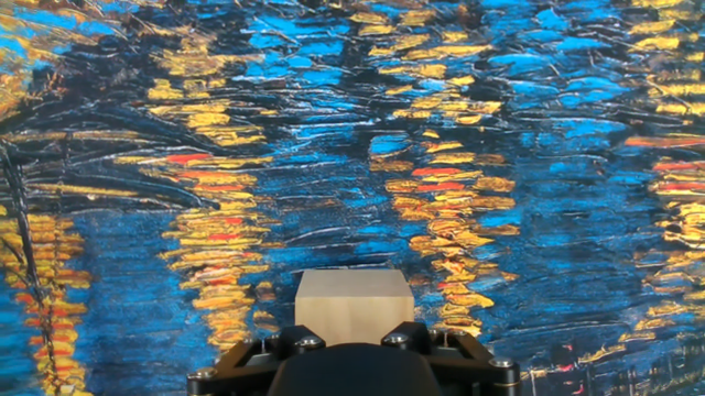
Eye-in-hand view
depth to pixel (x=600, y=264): 0.296 metres
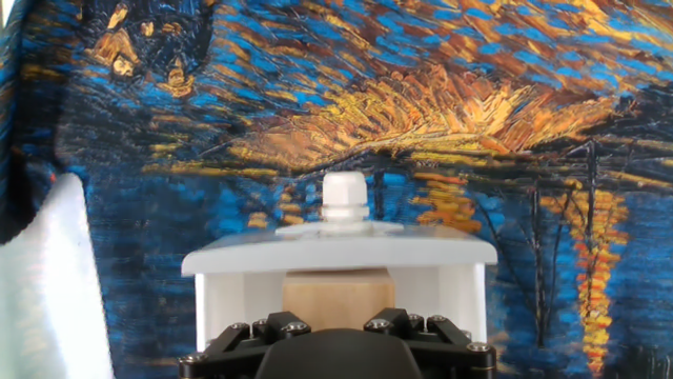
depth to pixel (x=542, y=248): 0.441 metres
